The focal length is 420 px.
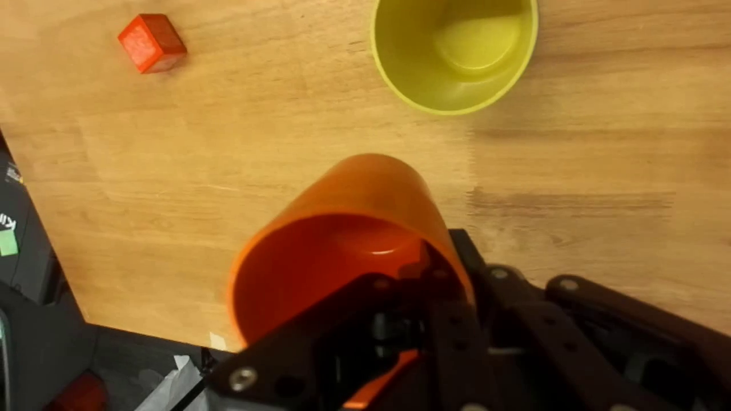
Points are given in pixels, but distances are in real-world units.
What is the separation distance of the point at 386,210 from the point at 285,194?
0.28m

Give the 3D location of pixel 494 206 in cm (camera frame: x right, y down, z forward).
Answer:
(9.9, -0.1, 32.4)

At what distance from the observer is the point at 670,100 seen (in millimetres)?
258

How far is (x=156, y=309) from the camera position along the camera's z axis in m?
0.54

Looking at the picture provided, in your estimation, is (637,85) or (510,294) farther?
(637,85)

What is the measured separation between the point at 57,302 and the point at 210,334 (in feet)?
3.64

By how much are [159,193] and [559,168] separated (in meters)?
0.40

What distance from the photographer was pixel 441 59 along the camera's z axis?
0.941 ft

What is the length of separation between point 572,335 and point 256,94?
332 mm

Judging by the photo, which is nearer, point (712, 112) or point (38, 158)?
point (712, 112)

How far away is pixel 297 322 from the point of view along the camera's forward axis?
0.10m

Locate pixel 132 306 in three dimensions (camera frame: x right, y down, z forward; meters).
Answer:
(-0.312, 0.131, 0.559)

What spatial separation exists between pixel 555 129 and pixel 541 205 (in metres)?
0.06

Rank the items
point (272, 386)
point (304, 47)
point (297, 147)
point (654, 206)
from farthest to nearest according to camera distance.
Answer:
point (297, 147) > point (304, 47) > point (654, 206) > point (272, 386)

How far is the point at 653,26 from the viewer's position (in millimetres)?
248

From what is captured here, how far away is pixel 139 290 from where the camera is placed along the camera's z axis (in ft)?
1.77

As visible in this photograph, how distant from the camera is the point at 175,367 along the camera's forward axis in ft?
5.93

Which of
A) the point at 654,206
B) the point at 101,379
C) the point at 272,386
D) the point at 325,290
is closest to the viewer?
the point at 272,386

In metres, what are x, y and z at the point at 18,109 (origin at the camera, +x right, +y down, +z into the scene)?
(-0.401, -0.114, 0.484)

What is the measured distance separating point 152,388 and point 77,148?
72.76 inches

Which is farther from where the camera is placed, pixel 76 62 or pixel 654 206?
pixel 76 62

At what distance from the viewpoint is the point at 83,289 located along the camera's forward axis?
1.929ft

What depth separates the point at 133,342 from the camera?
73.09 inches
